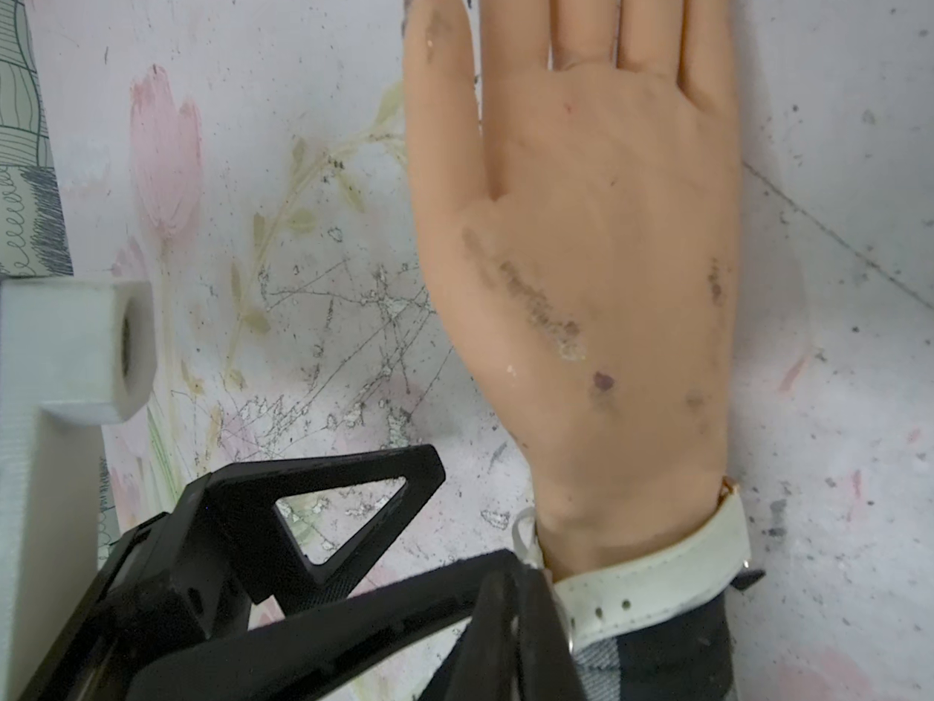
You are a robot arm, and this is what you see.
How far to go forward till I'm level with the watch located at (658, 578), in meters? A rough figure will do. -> 0.02 m
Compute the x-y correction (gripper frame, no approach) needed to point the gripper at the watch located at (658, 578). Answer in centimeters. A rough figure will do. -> right: 4 cm, down: 2 cm
